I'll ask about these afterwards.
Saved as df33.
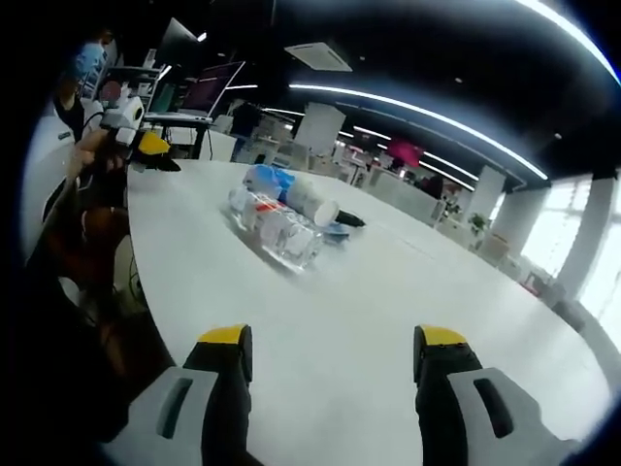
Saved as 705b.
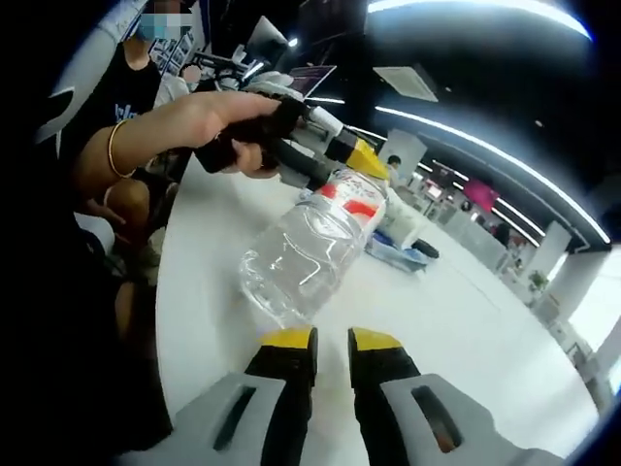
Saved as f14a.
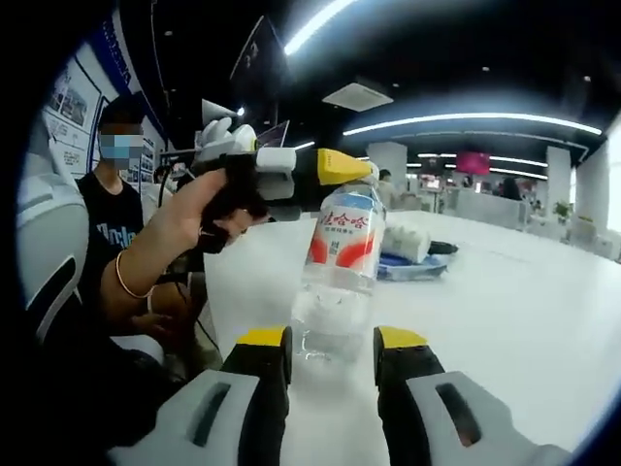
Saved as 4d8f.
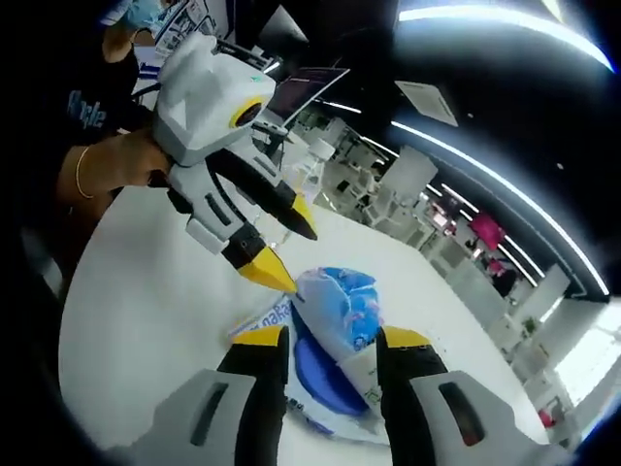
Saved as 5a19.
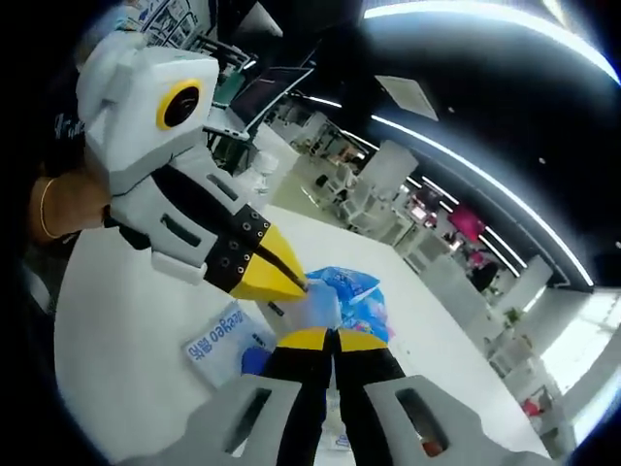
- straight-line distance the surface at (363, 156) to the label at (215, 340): 5068 millimetres.
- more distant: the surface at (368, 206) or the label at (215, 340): The surface at (368, 206).
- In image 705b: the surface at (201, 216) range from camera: 181 millimetres.
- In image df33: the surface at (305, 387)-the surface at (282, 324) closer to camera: The surface at (305, 387).
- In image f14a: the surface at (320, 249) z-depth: 141 millimetres.
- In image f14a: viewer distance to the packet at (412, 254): 297 millimetres.
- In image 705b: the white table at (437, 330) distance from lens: 200 millimetres.
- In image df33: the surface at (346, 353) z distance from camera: 164 millimetres.
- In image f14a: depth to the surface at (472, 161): 2781 millimetres.
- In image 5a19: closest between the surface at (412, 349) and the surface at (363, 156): The surface at (412, 349).
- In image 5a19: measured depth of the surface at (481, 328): 2233 millimetres.
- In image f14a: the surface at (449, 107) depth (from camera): 2952 millimetres.
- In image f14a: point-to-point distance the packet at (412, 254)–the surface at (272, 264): 238 millimetres.
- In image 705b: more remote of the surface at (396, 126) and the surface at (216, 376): The surface at (396, 126).
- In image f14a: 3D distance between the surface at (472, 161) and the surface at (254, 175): 3889 millimetres.
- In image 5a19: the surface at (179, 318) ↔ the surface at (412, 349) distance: 476 millimetres.
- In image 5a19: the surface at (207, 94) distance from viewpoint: 76 millimetres.
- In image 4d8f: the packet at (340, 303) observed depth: 194 millimetres.
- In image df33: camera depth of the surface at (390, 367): 161 millimetres.
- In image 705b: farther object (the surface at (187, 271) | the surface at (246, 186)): The surface at (246, 186).
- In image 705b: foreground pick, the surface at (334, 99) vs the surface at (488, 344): The surface at (488, 344).
